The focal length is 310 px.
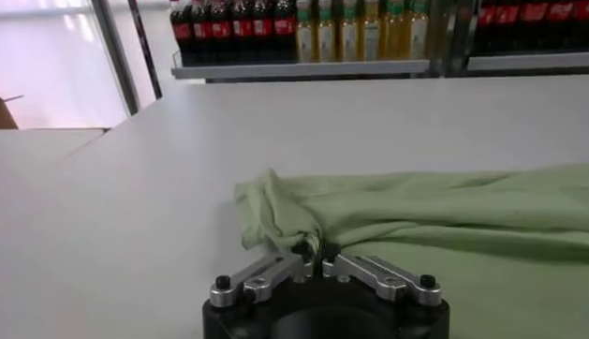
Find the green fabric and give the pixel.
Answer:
[277, 214]

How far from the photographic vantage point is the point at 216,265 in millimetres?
236

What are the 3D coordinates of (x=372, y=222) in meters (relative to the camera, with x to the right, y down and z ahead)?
(0.064, 0.043, 0.253)

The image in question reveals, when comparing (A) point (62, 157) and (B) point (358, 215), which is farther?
(A) point (62, 157)

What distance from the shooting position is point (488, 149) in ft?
1.18

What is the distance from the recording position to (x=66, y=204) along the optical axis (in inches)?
12.42

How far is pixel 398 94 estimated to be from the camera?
0.53 meters

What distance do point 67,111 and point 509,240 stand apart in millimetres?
2532

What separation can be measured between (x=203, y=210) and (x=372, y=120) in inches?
10.85

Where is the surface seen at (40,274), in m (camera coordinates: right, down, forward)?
(-0.198, 0.082, 0.239)

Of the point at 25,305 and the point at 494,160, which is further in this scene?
the point at 494,160

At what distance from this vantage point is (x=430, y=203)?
24.4cm

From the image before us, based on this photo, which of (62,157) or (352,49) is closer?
(62,157)

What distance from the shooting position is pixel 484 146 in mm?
367

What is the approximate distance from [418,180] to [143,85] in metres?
1.99

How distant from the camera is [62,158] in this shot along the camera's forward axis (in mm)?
400

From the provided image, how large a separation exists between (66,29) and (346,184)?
218.2 centimetres

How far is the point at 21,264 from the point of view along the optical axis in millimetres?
249
